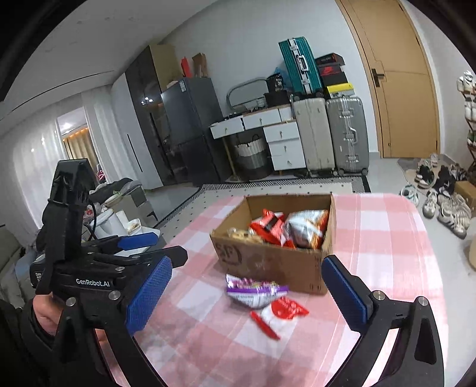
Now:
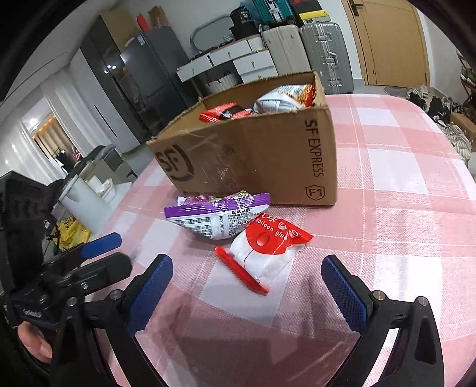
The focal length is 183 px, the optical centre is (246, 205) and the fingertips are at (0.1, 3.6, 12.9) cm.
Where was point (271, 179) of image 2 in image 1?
[291, 276]
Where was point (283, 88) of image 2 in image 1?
[308, 214]
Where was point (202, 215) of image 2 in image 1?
[249, 294]
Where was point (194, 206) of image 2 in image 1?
[245, 287]
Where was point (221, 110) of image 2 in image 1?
[264, 222]
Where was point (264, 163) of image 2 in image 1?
[288, 270]
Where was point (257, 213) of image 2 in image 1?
[280, 296]
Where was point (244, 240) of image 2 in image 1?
[270, 310]
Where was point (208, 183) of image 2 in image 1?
[250, 271]
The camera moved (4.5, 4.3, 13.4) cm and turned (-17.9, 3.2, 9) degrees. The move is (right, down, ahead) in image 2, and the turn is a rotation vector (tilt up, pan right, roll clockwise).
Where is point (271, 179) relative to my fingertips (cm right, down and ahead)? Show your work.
Same point in image 1: (291, 276)
Lens distortion: too large to triangulate
Depth ≈ 18.1 cm
Right of the camera = (x − centre x) × depth ÷ focal length = (271 − 246) × 18.1 ÷ 183 = 2.5 cm
Down from the camera = (y − centre y) × depth ÷ focal length = (179 − 205) × 18.1 ÷ 183 = -2.6 cm
Offset = (right, down, depth) − fingertips = (2.5, -2.6, 18.1) − (0.1, 3.6, 12.9) = (2.4, -6.2, 5.2) cm
Would the fingertips close on that exact spot? no
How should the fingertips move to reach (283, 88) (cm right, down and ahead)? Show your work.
Same point in image 1: (308, 214)
Lens distortion: too large to triangulate
Depth ≈ 18.9 cm
Right of the camera ≈ 4.7 cm
Down from the camera ≈ -14.4 cm
Offset = (right, down, depth) − fingertips = (4.7, -14.4, 18.9) − (0.1, 3.6, 12.9) = (4.6, -18.0, 6.0) cm
Would the fingertips close on that exact spot? no
